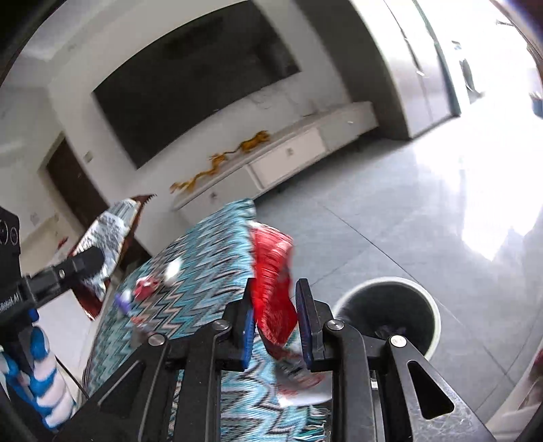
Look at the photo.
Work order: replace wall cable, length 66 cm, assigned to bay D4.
Q1. quick q: the red wrapper located at (273, 268) farther from cam than the point at (378, 318)?
A1. No.

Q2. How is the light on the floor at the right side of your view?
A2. The floor there is very bright, with a strong glare reflecting off it.

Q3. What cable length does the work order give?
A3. The work order gives a cable length of 66 cm.

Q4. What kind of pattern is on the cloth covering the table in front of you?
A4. The cloth has a wavy, zigzag-like pattern of stripes.

Q5. Tell me the depth offset from the point at (375, 329) to the point at (407, 229). [cm] Round it.
A5. Close to 32 cm.

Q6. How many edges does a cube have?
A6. A cube has 12 edges.

Q7. Compute the depth of the chip bag located at (110, 227) in camera coordinates. [cm] Round it.
A7. Somewhere near 11 cm.

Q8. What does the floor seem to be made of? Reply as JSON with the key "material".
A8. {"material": "tile"}

Q9. Which is more close to camera, the point at (103, 245) or the point at (230, 186)?
A9. The point at (103, 245).

